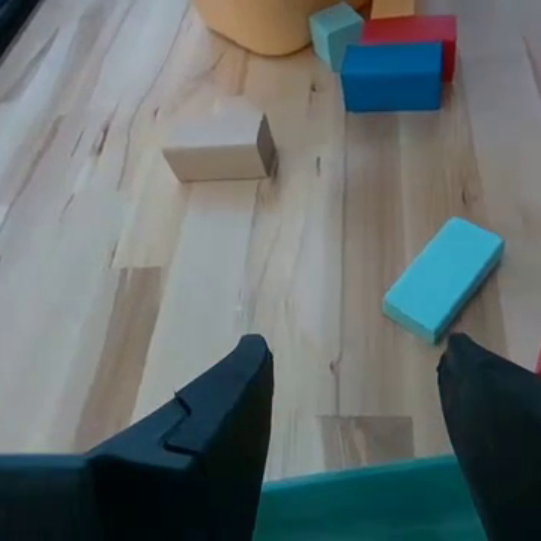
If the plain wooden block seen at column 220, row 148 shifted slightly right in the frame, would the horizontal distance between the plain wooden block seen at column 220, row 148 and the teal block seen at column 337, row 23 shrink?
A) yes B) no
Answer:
A) yes
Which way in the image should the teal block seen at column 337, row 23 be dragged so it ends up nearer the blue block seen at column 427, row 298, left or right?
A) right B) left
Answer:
A) right
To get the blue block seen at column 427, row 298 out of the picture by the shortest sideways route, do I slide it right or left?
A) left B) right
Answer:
B) right
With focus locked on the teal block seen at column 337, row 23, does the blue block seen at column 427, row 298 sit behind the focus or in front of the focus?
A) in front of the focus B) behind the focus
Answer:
A) in front of the focus
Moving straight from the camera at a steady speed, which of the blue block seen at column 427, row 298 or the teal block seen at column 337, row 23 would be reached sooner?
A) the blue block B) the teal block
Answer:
A) the blue block
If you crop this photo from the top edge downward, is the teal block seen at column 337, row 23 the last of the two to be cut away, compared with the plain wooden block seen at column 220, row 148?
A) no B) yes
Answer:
A) no
